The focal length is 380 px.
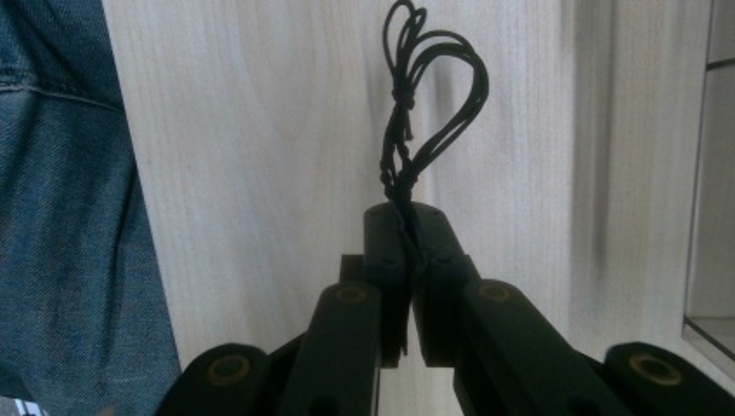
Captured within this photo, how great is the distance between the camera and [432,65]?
0.126 m

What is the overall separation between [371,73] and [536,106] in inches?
2.31

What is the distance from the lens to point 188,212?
14.8cm

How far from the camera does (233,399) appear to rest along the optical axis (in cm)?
5.0

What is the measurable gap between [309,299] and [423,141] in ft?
0.253

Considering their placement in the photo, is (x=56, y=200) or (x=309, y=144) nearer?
(x=309, y=144)

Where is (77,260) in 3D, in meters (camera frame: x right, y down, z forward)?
(-0.152, 0.028, 0.196)

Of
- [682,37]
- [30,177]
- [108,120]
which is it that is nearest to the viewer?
[682,37]

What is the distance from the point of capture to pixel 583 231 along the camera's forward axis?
0.460ft

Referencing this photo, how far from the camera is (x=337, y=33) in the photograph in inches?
5.09

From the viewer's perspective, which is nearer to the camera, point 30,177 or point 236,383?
point 236,383

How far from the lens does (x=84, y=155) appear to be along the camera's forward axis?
202 millimetres

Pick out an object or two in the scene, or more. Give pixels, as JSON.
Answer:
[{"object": "thin black looped cord", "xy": [434, 96]}]

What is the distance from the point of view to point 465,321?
2.71 inches

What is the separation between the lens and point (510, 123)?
0.133 metres

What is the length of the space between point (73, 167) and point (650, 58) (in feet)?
0.859

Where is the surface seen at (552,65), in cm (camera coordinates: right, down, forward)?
(6.3, -4.9, 12.8)

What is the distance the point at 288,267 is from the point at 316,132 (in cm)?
5.5
